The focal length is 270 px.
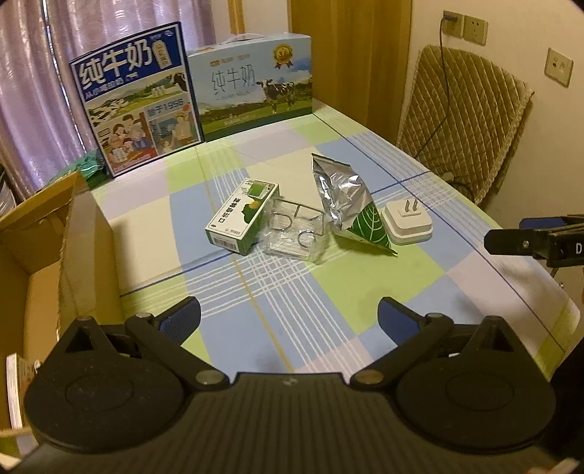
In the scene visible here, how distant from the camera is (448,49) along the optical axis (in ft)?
2.01

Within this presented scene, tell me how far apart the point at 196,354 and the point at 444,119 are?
36.72 inches

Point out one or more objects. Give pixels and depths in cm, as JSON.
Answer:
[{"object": "checked tablecloth", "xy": [277, 321], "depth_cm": 28.3}]

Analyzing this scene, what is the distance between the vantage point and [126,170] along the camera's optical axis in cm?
50.0

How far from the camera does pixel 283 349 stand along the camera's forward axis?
0.853ft

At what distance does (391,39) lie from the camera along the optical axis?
2.446 feet

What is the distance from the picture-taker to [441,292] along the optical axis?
0.29 metres

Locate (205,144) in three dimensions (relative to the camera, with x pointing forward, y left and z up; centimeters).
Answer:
(55.4, 18.7, 19.2)

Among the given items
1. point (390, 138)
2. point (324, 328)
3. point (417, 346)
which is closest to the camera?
point (417, 346)

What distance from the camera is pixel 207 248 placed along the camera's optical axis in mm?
358

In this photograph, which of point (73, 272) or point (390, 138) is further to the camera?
point (390, 138)

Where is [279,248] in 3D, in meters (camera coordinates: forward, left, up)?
(0.341, 0.015, -0.020)

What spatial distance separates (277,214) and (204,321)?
162 millimetres

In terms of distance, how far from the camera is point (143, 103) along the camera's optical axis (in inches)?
16.97

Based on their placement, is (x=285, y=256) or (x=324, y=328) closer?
(x=324, y=328)

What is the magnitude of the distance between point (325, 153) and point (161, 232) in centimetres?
32.6

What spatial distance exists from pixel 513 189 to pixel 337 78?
676 mm

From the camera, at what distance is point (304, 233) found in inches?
13.52
